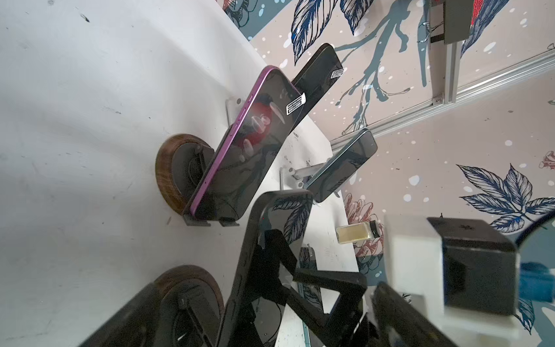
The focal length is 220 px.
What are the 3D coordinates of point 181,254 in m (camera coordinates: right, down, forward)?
(-0.093, 0.073, 0.209)

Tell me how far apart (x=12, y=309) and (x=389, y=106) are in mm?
943

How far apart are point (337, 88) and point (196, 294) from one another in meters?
0.70

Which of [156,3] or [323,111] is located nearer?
[156,3]

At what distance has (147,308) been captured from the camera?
3.28 inches

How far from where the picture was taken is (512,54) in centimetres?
66.5

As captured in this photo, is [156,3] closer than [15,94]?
No

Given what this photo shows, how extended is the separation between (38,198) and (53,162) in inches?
0.98

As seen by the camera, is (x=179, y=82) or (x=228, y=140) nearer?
(x=228, y=140)

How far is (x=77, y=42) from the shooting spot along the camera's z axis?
0.18 m

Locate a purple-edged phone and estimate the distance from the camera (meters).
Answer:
(247, 144), 0.200 meters

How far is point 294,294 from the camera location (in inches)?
7.81

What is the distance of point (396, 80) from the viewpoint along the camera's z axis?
720 mm

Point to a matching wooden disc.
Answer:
[165,168]

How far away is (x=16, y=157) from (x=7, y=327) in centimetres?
9.1

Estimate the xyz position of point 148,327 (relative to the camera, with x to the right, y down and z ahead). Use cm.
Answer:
(-5.0, 5.6, 8.4)

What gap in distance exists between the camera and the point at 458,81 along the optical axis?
2.413 feet

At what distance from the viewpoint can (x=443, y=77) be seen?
2.329 feet

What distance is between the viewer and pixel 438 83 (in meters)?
0.74
